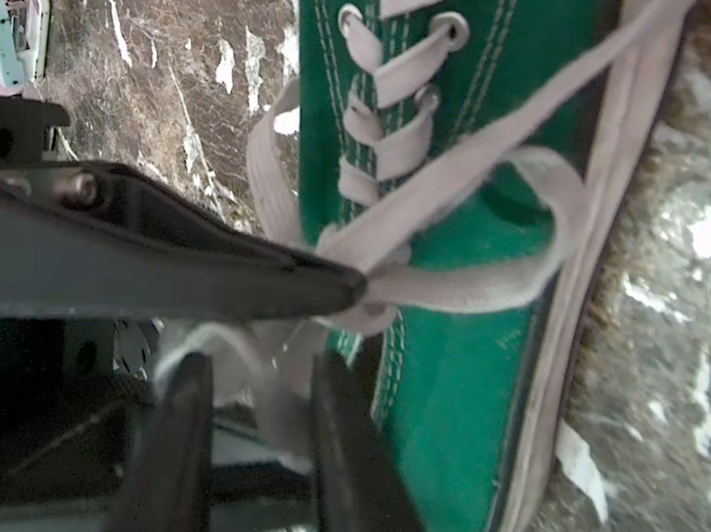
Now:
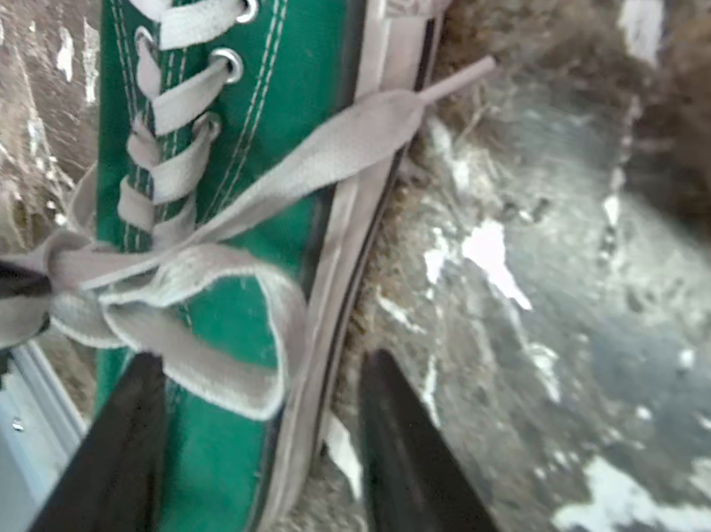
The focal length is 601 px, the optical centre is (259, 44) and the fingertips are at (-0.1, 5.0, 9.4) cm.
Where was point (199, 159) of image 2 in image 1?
[423, 133]
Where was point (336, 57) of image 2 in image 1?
[592, 1]
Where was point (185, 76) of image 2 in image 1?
[408, 44]
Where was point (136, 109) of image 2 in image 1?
[351, 86]
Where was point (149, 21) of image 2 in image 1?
out of view
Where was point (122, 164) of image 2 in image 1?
[337, 144]
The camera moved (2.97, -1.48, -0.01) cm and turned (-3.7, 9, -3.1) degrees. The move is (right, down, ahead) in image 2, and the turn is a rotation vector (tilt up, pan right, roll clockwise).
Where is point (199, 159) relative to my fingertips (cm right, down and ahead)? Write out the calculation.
Match in image 1: (423, 133)
Lens distortion: small
Corrected for the turn = (423, 133) rotated by (3.7, -9, 3.1) degrees = (320, 98)
Disparity in x = 320 - 199 = 121 px
Pixels from centre = 320 - 259 = 61 px
Depth = (focal length * move right - pixels from centre * move ahead) / disparity = (601 * 2.97 - 61 * (-0.01)) / 121 = (1784.97 - (-0.61)) / 121 = 1785.58 / 121 = 14.8 cm
Right of the camera = (x - centre x) * depth / focal length = (199 - 259) * 14.8 / 601 = -1.5 cm
Down from the camera = (y - centre y) * depth / focal length = (159 - 44) * 14.8 / 601 = 2.8 cm
From the fingertips = (right, down, depth) - fingertips = (-1.5, 2.8, 14.8) - (-0.1, 5.0, 9.4) = (-1.4, -2.2, 5.4) cm
Would the fingertips close on that exact spot? no
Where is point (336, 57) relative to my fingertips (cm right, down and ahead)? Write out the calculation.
Match in image 1: (592, 1)
Lens distortion: small
Corrected for the turn = (592, 1) rotated by (3.7, -9, 3.1) degrees = (482, -19)
Disparity in x = 482 - 336 = 146 px
Pixels from centre = 482 - 259 = 223 px
Depth = (focal length * move right - pixels from centre * move ahead) / disparity = (601 * 2.97 - 223 * (-0.01)) / 146 = (1784.97 - (-2.23)) / 146 = 1787.2 / 146 = 12.2 cm
Right of the camera = (x - centre x) * depth / focal length = (336 - 259) * 12.2 / 601 = 1.6 cm
Down from the camera = (y - centre y) * depth / focal length = (57 - 44) * 12.2 / 601 = 0.3 cm
From the fingertips = (right, down, depth) - fingertips = (1.6, 0.3, 12.2) - (-0.1, 5.0, 9.4) = (1.7, -4.7, 2.8) cm
Would the fingertips close on that exact spot? no
